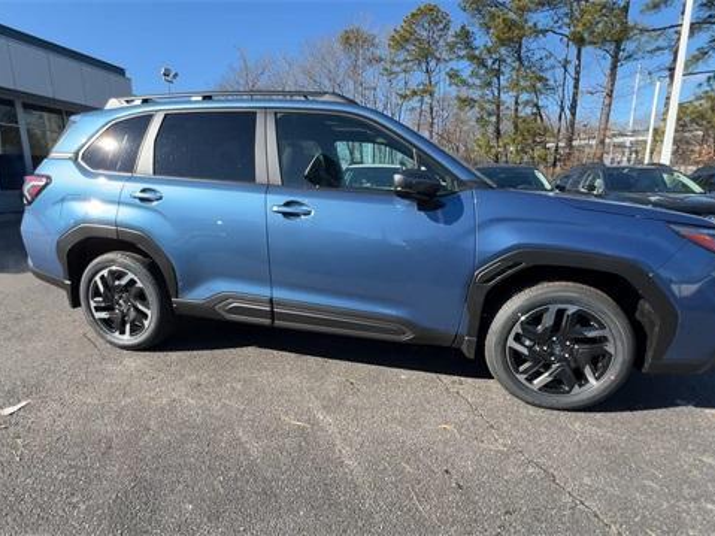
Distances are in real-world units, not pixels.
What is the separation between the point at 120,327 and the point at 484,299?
285 centimetres

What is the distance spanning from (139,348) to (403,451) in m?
2.33

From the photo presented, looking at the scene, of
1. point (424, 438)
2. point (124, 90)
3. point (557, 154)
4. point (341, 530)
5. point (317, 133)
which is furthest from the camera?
point (557, 154)

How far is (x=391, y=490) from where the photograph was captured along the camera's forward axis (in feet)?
7.25

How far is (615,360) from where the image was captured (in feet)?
9.28

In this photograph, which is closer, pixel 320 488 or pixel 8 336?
pixel 320 488

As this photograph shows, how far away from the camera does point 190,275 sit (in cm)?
338

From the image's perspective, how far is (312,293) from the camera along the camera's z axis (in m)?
3.15

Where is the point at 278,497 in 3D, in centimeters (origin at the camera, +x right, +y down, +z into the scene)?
(-36, 106, 214)

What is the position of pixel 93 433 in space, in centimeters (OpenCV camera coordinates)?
(-148, 93, 259)

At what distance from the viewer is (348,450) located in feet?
8.23

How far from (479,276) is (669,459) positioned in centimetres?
138

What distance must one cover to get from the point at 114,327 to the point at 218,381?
3.83 ft

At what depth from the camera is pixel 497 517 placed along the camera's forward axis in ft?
6.77

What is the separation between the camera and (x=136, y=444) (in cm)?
250

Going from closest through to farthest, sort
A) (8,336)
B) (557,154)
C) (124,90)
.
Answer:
1. (8,336)
2. (124,90)
3. (557,154)

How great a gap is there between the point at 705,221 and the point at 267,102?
292 centimetres

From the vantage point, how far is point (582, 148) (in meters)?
31.6

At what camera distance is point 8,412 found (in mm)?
2790

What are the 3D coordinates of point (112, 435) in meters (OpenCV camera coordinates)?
(-1.36, 0.93, 2.58)

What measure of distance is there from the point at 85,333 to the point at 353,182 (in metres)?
2.80

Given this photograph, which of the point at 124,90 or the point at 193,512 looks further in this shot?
the point at 124,90
